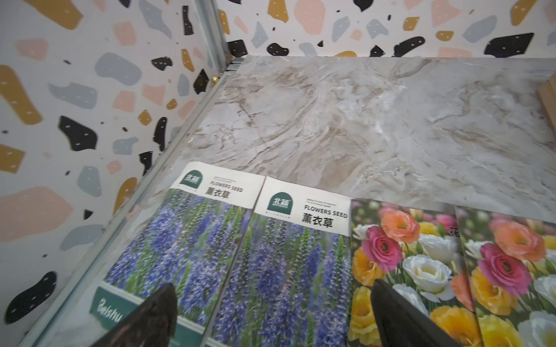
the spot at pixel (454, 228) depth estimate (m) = 0.174
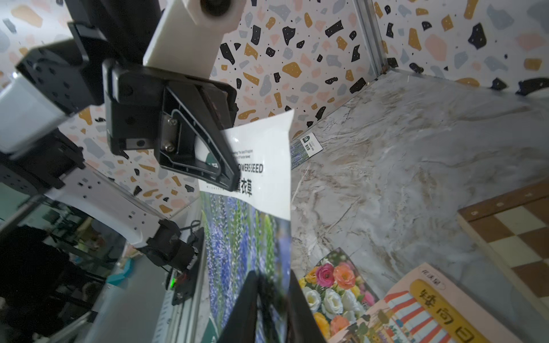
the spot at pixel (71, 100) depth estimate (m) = 0.198
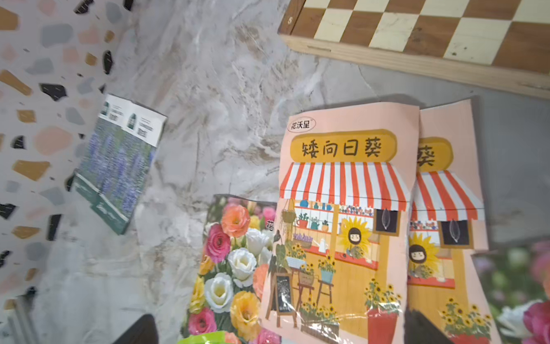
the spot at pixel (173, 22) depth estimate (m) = 0.440
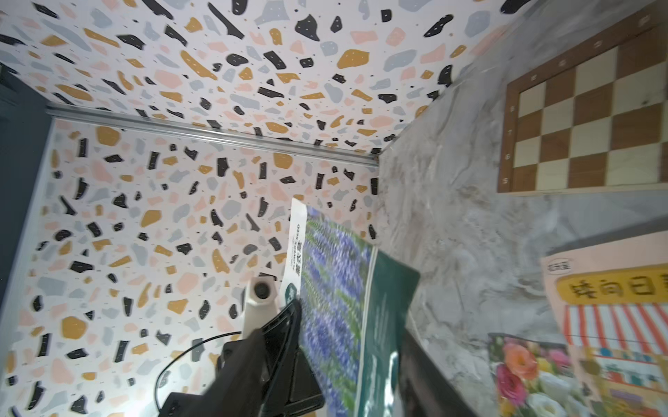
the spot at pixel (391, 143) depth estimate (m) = 0.666
